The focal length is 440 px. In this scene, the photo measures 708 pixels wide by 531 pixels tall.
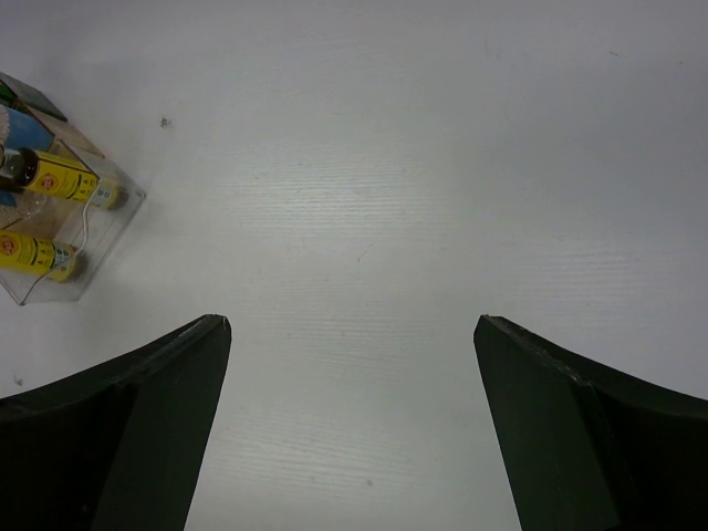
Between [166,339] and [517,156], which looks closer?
[166,339]

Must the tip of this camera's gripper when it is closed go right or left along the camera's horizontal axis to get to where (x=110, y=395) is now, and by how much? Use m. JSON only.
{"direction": "left", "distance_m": 0.045}

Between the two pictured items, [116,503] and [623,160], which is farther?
[623,160]

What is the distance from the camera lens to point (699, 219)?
1.028 feet

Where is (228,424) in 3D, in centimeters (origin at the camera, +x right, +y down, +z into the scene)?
(-11.8, 15.6, 42.1)

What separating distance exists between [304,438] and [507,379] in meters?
0.32

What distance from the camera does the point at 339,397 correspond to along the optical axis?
38.8cm

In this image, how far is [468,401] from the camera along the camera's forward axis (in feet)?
1.16

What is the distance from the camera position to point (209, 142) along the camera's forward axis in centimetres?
45.4

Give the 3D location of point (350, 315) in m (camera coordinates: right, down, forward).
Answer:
(0.000, 0.047, 0.391)

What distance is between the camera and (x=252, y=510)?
0.41 metres

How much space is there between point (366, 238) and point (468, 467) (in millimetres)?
208

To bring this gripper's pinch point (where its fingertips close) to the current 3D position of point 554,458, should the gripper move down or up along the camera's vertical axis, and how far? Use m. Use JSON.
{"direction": "down", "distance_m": 0.021}

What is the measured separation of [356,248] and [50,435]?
33.6cm

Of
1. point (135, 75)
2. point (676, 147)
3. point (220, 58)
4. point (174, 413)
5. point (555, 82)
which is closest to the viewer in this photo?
point (174, 413)

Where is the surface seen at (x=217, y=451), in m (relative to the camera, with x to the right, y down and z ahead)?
(-0.130, 0.184, 0.423)

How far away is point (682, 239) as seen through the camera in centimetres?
31.6

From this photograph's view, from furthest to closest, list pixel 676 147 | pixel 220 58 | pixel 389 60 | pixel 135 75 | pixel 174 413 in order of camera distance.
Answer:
pixel 135 75, pixel 220 58, pixel 389 60, pixel 676 147, pixel 174 413

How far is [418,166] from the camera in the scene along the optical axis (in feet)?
1.25

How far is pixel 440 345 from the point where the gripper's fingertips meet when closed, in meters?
0.23

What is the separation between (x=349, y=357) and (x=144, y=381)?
1.003ft

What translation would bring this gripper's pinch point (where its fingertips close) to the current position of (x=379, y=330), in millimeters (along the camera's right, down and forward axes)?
(26, 37, 232)

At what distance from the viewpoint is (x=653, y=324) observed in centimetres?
31.7

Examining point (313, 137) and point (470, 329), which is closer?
point (470, 329)

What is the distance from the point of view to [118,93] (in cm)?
49.9

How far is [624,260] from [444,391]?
0.564 ft

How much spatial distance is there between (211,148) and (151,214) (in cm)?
9.9
